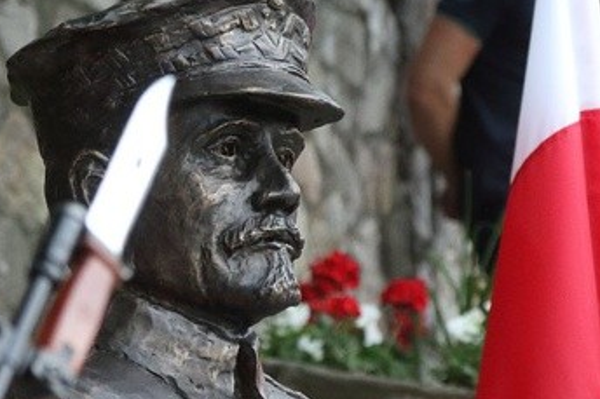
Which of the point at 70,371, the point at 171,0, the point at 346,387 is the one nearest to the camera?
the point at 70,371

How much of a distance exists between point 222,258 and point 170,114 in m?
0.26

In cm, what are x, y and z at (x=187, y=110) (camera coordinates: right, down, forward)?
(-18, -14, 582)

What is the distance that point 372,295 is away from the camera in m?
12.4

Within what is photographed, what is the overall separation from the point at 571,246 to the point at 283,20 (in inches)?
26.3

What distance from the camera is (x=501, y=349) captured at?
638 cm

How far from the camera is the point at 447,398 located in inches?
348

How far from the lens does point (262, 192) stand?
5850 mm

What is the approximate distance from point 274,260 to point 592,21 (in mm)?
943

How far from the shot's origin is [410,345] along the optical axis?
31.3 ft

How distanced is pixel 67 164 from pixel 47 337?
2779 millimetres

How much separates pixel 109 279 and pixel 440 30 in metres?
7.68

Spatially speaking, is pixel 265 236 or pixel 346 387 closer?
pixel 265 236

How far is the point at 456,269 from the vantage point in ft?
43.8

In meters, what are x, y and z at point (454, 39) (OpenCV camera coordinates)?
(0.46, -0.48, 10.80)

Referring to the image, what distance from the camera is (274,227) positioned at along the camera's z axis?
585cm

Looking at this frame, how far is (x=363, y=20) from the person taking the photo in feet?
40.2

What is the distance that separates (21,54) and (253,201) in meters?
0.47

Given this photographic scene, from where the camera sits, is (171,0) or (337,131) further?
(337,131)

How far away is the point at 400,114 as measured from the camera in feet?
41.5

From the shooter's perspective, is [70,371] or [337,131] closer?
[70,371]

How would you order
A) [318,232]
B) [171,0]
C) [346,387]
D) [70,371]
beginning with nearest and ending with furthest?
[70,371] < [171,0] < [346,387] < [318,232]

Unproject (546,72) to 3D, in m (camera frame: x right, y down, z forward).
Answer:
(0.44, -0.22, 6.44)
